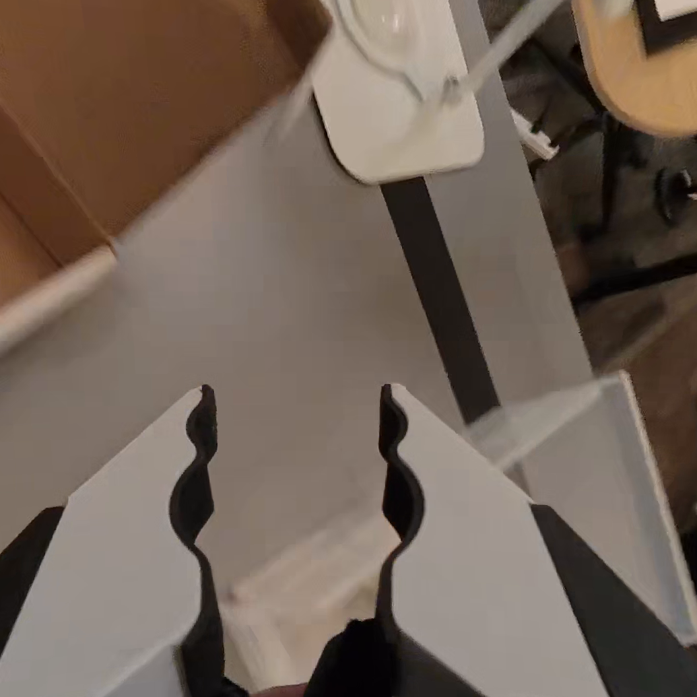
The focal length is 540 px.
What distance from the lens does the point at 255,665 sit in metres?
0.253

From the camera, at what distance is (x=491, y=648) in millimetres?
65

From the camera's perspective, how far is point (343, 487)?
0.349 meters

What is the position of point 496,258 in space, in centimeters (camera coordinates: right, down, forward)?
(12.0, -6.8, 49.0)

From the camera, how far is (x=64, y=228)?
0.248 meters

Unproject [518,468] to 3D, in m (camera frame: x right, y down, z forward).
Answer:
(0.140, 0.105, 0.459)

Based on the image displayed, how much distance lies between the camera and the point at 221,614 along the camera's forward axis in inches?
10.88

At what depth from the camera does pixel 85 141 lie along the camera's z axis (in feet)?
0.742

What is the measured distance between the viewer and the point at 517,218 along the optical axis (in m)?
0.518

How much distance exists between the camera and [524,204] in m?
0.526

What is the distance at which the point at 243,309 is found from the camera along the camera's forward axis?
1.085ft
